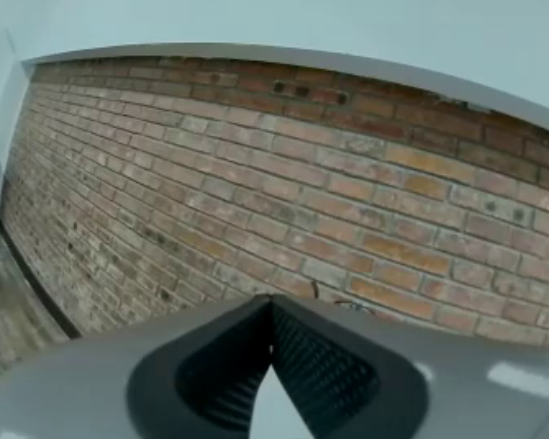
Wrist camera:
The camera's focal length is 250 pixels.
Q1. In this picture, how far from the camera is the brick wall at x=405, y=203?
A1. 572 millimetres

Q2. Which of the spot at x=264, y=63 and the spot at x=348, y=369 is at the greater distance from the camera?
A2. the spot at x=264, y=63

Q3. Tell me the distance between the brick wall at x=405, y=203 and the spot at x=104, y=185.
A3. 1101 millimetres

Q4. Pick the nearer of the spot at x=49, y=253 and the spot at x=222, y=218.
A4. the spot at x=222, y=218

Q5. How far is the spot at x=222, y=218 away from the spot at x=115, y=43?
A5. 833 millimetres

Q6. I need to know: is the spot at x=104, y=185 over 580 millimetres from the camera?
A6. yes

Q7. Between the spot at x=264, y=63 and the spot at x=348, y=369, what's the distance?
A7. 805 millimetres

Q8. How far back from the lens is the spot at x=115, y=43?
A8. 724 millimetres

